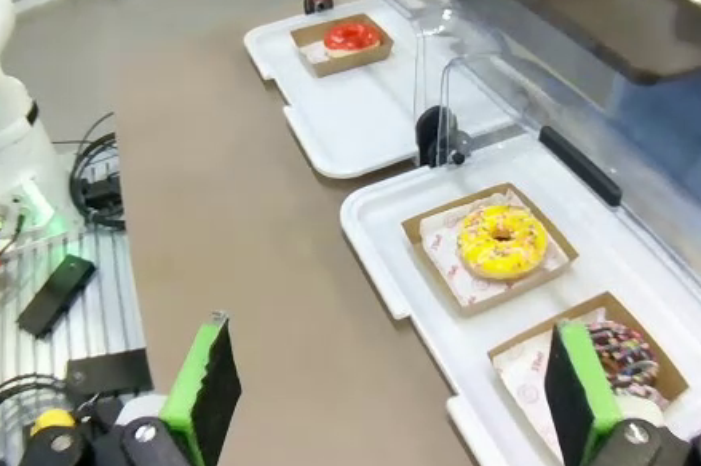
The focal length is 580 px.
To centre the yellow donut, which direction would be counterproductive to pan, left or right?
left

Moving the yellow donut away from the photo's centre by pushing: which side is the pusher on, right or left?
left

